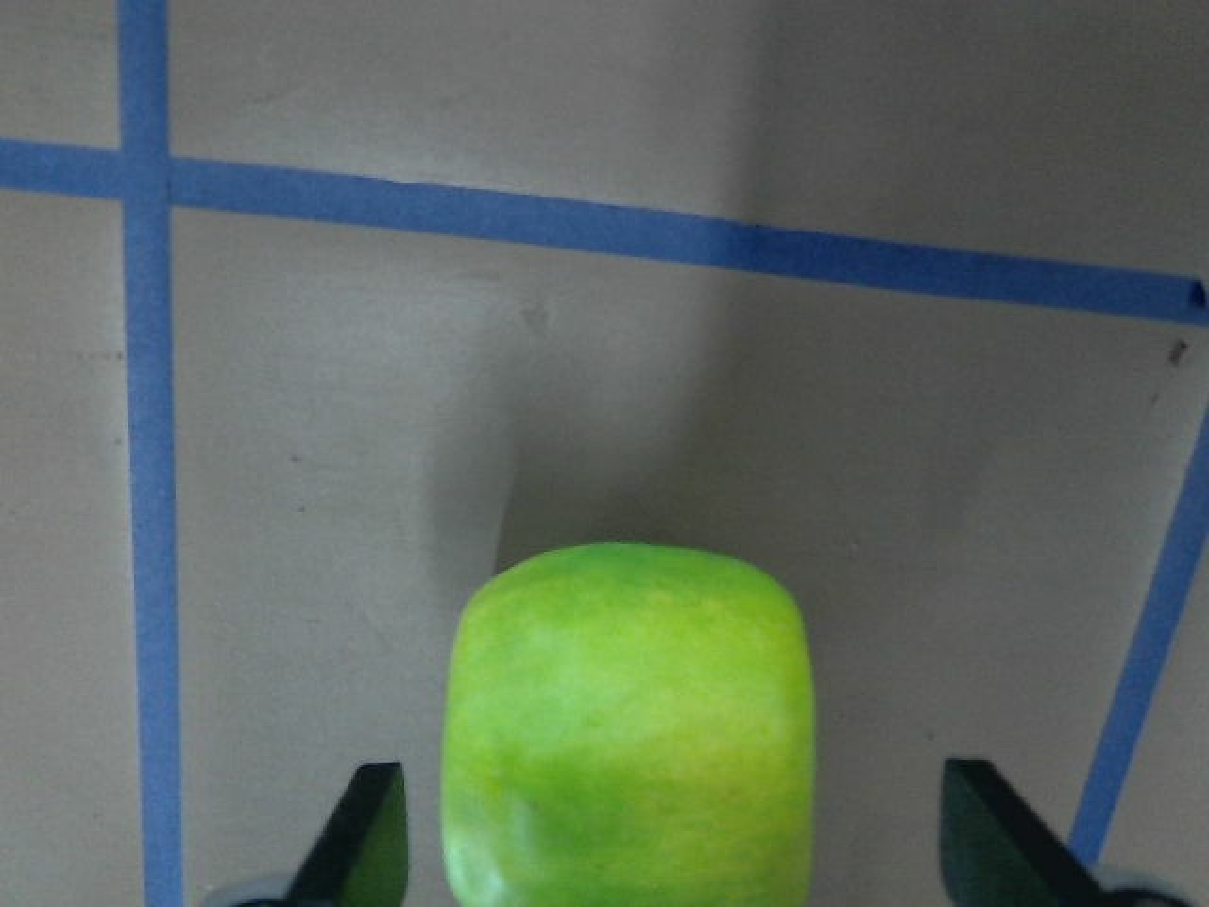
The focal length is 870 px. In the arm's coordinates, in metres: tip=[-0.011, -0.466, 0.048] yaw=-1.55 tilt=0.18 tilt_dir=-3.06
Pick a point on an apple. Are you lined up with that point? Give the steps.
Apple: pixel (628, 760)
Spot straight below the gripper: (677, 770)
Offset right in the picture: about -0.010 m
Offset up in the picture: about 0.012 m
Picture right, in the arm's axes = (cos(yaw), sin(yaw)) = (cos(-1.55), sin(-1.55)) = (0.021, -1.000)
Picture up, in the arm's axes = (-sin(yaw), cos(yaw)) = (1.000, 0.021)
Move = offset right * picture right + offset up * picture up = -0.010 * (0.021, -1.000) + 0.012 * (1.000, 0.021) = (0.012, 0.010) m
New position = tip + move = (-0.011, -0.466) + (0.012, 0.010) = (0.001, -0.456) m
Length of the move = sqrt(0.012^2 + 0.010^2) = 0.016 m
Lined up (within 0.02 m)? 0.016 < 0.02, so yes
